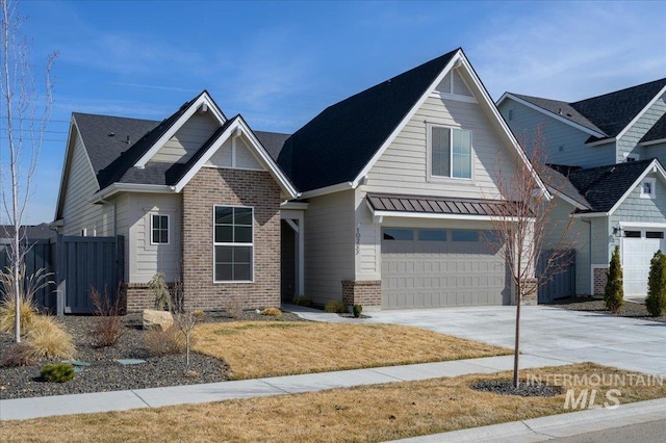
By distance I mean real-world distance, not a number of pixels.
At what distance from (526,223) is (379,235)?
1001cm

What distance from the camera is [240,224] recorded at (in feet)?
63.4

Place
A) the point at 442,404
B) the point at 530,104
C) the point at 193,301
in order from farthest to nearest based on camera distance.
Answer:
1. the point at 530,104
2. the point at 193,301
3. the point at 442,404

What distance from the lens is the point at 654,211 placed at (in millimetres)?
26453

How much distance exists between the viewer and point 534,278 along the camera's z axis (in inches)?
933

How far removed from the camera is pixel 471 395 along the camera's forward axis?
31.8 ft

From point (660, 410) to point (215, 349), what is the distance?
7.47 m

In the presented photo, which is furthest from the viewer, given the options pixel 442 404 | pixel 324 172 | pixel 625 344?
pixel 324 172

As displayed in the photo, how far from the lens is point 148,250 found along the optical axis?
18.4 metres

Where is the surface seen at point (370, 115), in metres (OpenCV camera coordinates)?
(1.28, -3.56, 23.03)

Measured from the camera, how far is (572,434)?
8.19 meters

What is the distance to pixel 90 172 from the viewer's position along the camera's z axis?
22719 mm

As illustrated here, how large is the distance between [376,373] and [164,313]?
5814 mm

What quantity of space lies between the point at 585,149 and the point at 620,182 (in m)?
6.34

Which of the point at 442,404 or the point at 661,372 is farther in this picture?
the point at 661,372

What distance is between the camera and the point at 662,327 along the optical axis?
60.3 ft

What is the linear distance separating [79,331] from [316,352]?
5408 millimetres

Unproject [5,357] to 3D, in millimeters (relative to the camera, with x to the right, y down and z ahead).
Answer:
(-5333, 2213, 11125)

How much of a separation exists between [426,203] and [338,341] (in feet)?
26.1

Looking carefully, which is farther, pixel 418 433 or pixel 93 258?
pixel 93 258

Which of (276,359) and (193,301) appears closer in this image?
(276,359)

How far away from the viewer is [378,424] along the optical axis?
26.6ft

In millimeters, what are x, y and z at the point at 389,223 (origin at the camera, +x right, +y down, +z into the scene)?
(1720, 47, 20703)
